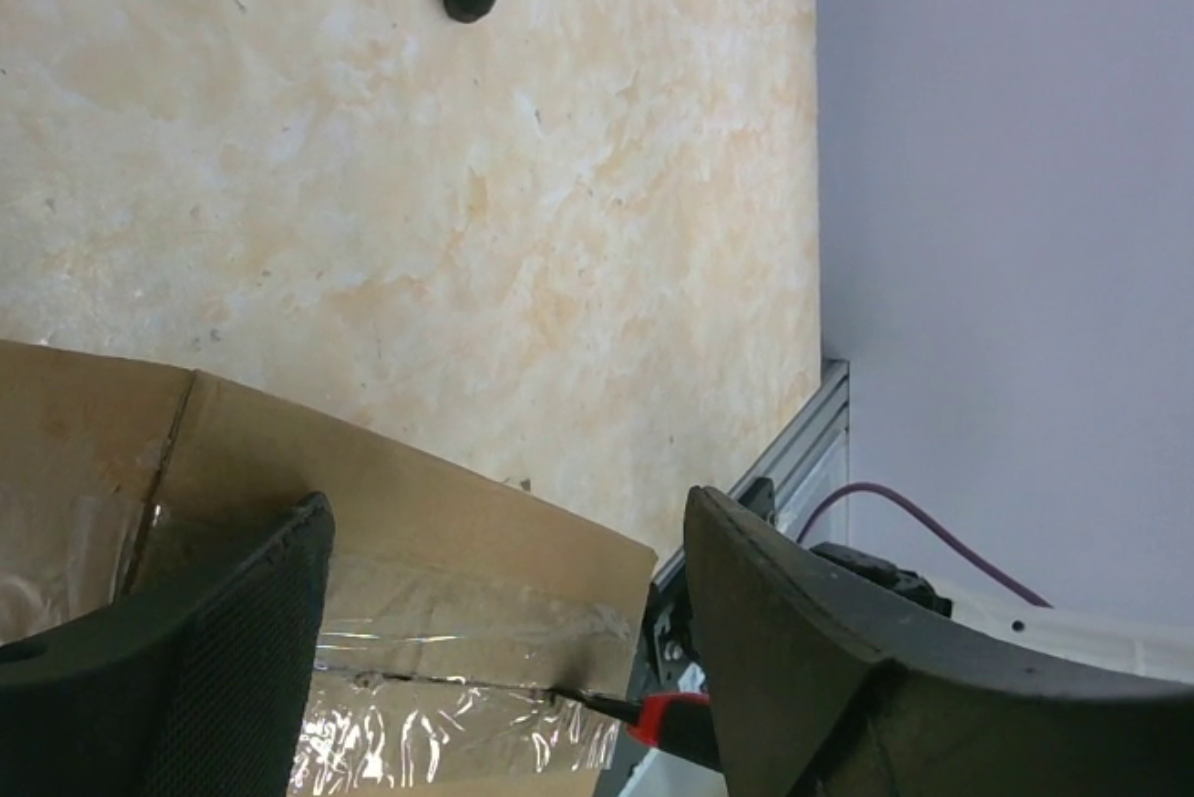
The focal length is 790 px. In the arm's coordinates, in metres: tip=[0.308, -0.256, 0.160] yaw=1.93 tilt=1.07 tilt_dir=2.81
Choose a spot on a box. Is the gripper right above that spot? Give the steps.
Box: at (84, 455)
Going straight down, the gripper lands at: (411, 485)
Gap right in the picture ~ -0.055 m
Gap up in the picture ~ 0.011 m
Picture right, in the arm's axes = (cos(yaw), sin(yaw)) = (cos(1.93), sin(1.93)) = (-0.352, 0.936)
Picture up, in the arm's axes = (-sin(yaw), cos(yaw)) = (-0.936, -0.352)
Move = gap right * picture right + gap up * picture up = -0.055 * (-0.352, 0.936) + 0.011 * (-0.936, -0.352) = (0.009, -0.055) m
New position = tip + move = (0.308, -0.256) + (0.009, -0.055) = (0.317, -0.311) m
Distance to move = sqrt(0.009**2 + (-0.055)**2) = 0.056 m
Lined up (within 0.02 m)? 0.056 >= 0.02, so no
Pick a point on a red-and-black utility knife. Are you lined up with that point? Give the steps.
Red-and-black utility knife: at (669, 724)
Going straight down, the gripper lands at: (411, 485)
Gap right in the picture ~ 0.062 m
Gap up in the picture ~ -0.069 m
Picture right, in the arm's axes = (cos(yaw), sin(yaw)) = (cos(1.93), sin(1.93)) = (-0.352, 0.936)
Picture up, in the arm's axes = (-sin(yaw), cos(yaw)) = (-0.936, -0.352)
Move = gap right * picture right + gap up * picture up = 0.062 * (-0.352, 0.936) + (-0.069) * (-0.936, -0.352) = (0.043, 0.082) m
New position = tip + move = (0.308, -0.256) + (0.043, 0.082) = (0.351, -0.174) m
Distance to move = sqrt(0.043**2 + 0.082**2) = 0.093 m
Lined up (within 0.02 m)? 0.093 >= 0.02, so no
